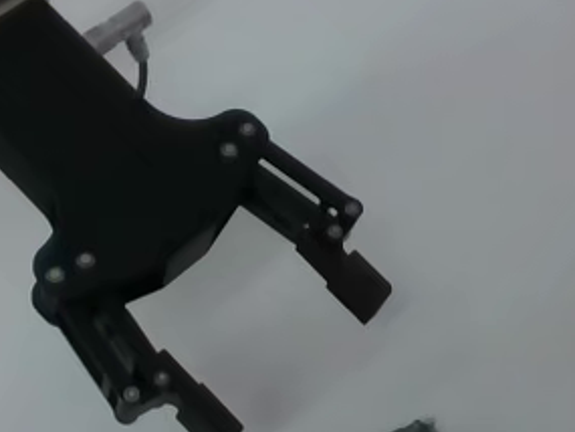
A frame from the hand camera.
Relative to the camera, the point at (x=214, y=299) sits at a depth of 48.9 centimeters.
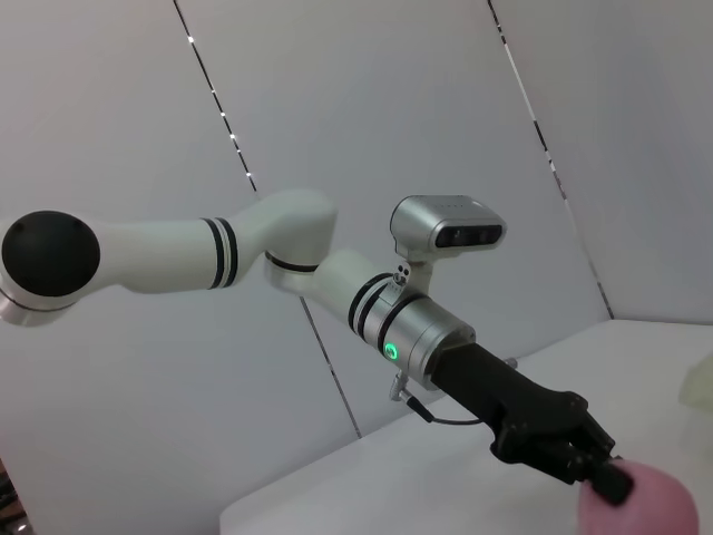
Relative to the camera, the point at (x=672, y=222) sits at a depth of 78.4 centimeters.
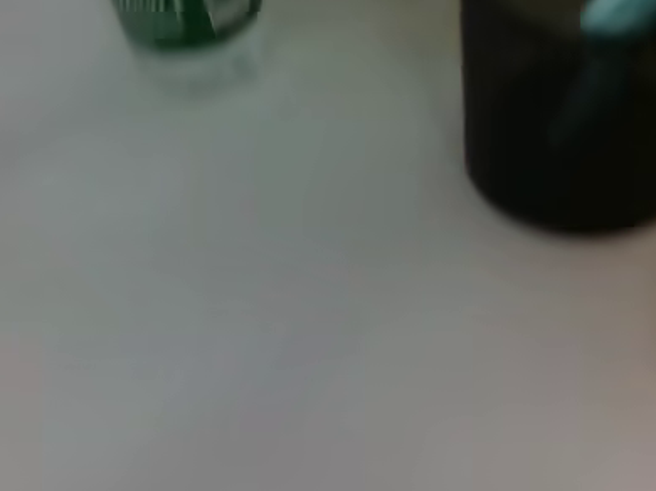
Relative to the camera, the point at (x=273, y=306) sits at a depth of 36.2 centimeters.
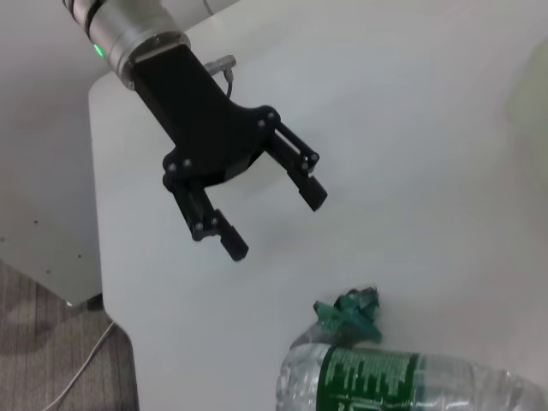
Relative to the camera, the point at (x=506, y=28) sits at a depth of 50.6 centimeters.
